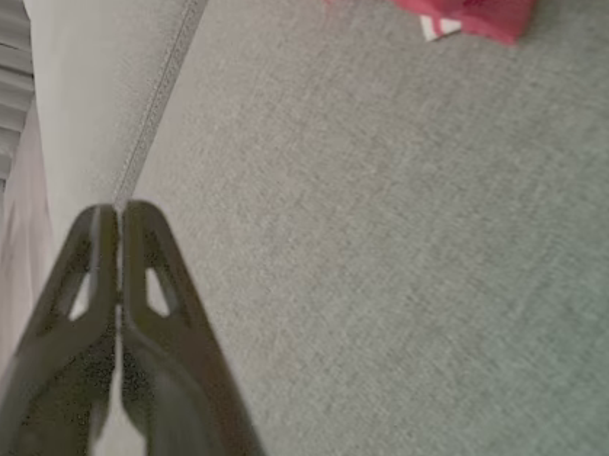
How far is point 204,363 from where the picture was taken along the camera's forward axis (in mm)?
75

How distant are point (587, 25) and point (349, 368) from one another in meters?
0.10

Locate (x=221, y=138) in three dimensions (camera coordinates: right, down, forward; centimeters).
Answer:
(-3.5, -3.8, 30.7)

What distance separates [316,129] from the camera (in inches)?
9.54

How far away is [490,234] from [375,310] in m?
0.04

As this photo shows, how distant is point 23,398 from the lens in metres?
0.07

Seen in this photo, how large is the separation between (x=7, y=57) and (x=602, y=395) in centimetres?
374.6

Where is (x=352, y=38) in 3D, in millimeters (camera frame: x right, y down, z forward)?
(15, -61, 238)

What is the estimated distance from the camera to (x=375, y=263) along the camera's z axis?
20.4 centimetres

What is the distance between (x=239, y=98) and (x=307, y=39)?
49 millimetres

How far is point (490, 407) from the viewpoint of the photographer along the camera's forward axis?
16.9 centimetres

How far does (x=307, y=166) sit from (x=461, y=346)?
0.283 feet

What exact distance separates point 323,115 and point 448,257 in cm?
7.6

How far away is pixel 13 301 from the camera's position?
105.60 inches

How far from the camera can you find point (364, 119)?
0.730 feet

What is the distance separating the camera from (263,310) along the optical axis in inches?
9.56

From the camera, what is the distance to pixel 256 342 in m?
0.24

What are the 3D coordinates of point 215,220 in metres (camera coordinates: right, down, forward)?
(-0.035, -0.003, 0.290)
